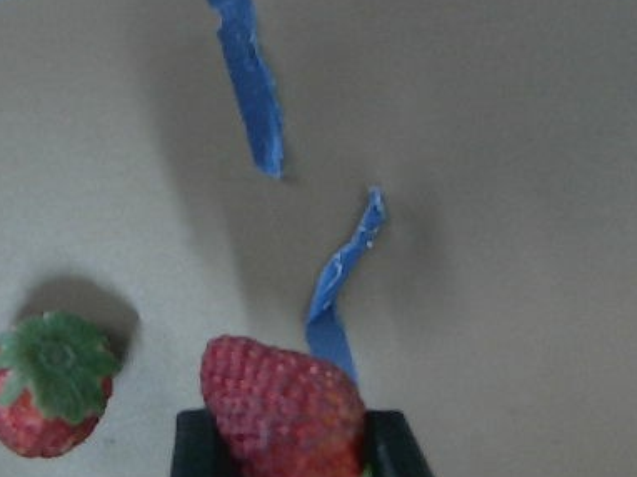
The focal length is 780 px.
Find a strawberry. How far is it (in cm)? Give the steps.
Position in the image: (42, 379)
Opposite edges: (10, 447), (75, 317)
Span in the image = sqrt((75 - 10)**2 + (447 - 317)**2) = 145 px
Physical span ~ 3.1 cm
Distance = focal length * physical span / span in the image = 780 * 3.1 / 145 = 16.7 cm
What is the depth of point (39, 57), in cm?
18.0
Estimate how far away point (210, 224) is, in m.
0.187
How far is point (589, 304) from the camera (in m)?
0.190
